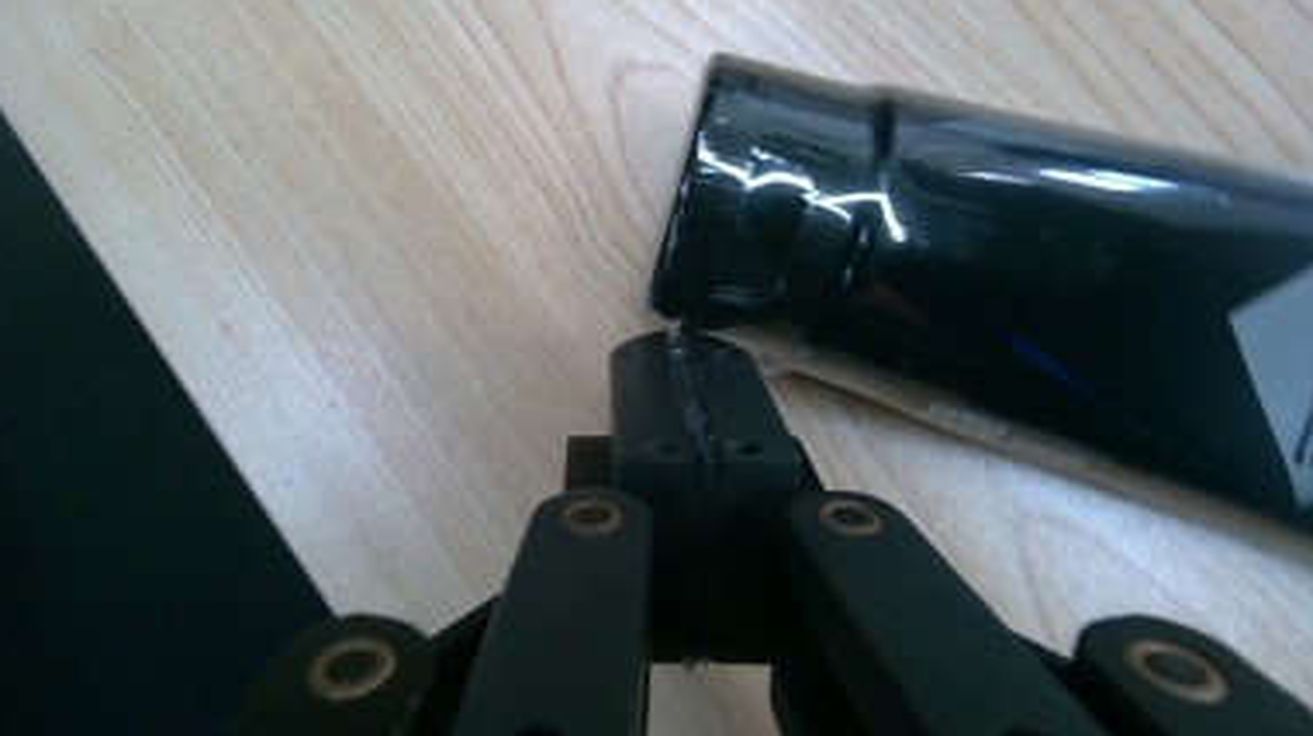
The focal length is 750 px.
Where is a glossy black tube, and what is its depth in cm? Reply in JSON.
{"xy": [1083, 278], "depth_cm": 9.6}
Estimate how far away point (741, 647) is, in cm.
7.7
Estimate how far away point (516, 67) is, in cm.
13.4
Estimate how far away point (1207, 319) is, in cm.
9.4
